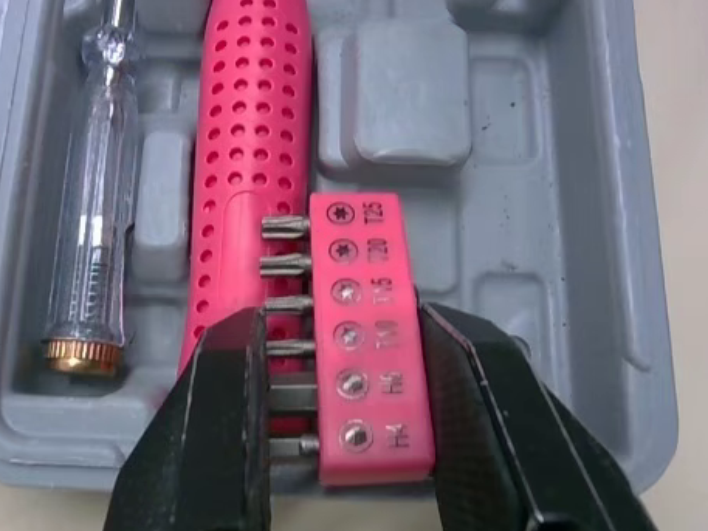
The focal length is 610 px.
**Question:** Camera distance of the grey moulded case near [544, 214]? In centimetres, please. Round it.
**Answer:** 13

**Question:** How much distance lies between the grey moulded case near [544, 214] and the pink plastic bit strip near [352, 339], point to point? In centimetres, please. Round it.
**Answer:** 6

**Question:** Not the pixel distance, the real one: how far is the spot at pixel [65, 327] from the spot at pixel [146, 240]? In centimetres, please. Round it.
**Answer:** 2

